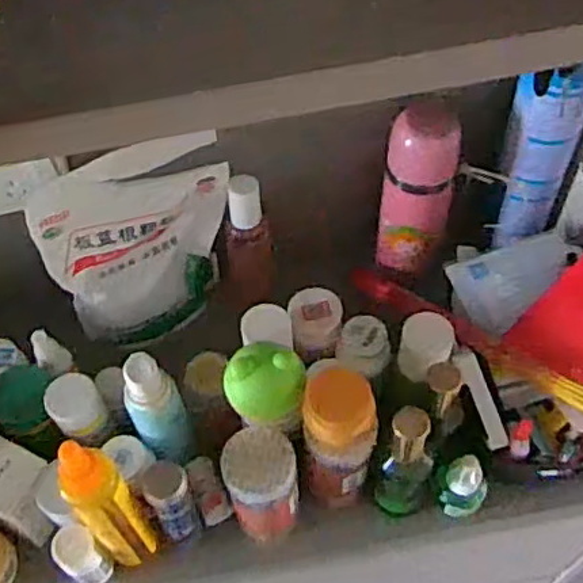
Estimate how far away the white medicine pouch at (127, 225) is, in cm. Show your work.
Edges: (41, 259), (230, 169)
Actual span: about 20.0 cm
Span in the image = sqrt((230 - 41)^2 + (259 - 169)^2) = 209 px
Focal length: about 760 px
Depth = focal length * actual span / span in the image = 760 * 20.0 / 209 = 72.7 cm
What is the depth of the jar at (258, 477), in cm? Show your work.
Edges: (256, 425), (263, 543)
Actual span: about 9.8 cm
Span in the image = sqrt((263 - 256)^2 + (543 - 425)^2) = 118 px
Depth = focal length * actual span / span in the image = 760 * 9.8 / 118 = 63.1 cm
